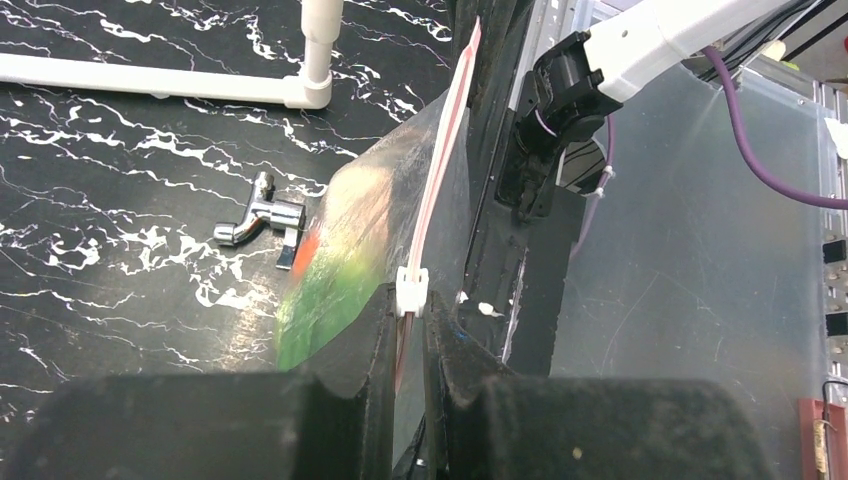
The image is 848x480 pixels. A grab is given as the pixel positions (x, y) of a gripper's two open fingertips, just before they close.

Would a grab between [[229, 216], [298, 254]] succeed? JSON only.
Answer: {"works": true}

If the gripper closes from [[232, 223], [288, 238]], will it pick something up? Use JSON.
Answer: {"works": false, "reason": "too_narrow"}

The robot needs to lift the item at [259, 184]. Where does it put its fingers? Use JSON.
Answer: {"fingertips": [[237, 200], [311, 240]]}

